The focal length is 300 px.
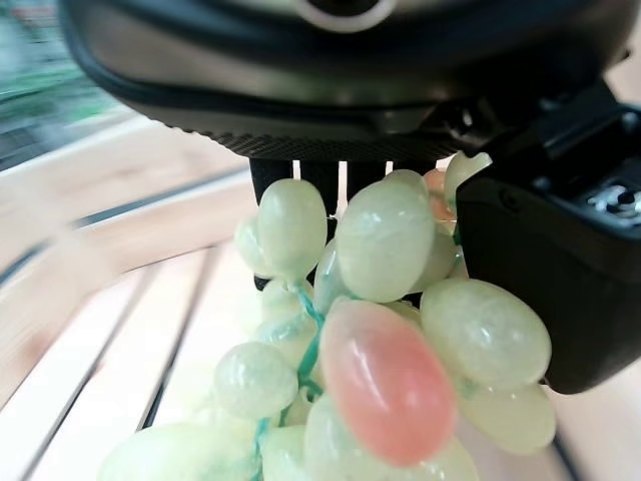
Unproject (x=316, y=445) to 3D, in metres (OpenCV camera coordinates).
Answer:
(-0.004, 0.046, 0.072)

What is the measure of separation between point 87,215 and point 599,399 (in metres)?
0.395

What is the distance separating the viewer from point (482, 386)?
0.224 ft

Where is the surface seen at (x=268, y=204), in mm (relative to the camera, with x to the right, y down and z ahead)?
(-19, -13, 85)

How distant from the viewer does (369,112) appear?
0.055m

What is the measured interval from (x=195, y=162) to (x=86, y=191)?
107 mm

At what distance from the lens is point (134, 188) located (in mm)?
294

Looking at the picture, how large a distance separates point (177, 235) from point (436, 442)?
324 millimetres

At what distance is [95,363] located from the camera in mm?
225

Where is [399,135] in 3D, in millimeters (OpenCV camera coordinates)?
(14, -25, 66)

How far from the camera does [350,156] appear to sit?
0.074m

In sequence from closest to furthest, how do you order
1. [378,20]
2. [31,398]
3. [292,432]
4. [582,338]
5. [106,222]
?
[378,20] < [582,338] < [292,432] < [31,398] < [106,222]

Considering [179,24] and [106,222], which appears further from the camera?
[106,222]

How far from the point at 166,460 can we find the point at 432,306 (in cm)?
8.6

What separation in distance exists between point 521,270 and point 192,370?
0.193 metres

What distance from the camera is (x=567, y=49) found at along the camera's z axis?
0.146ft

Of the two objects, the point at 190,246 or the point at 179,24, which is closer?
the point at 179,24

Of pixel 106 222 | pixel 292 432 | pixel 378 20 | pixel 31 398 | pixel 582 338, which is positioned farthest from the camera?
pixel 106 222

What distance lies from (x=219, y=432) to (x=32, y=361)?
25.6cm

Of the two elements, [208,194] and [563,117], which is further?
[208,194]

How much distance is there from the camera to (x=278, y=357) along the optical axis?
91 millimetres

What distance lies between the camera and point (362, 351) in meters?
0.064

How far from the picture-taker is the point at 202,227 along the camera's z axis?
1.053 feet
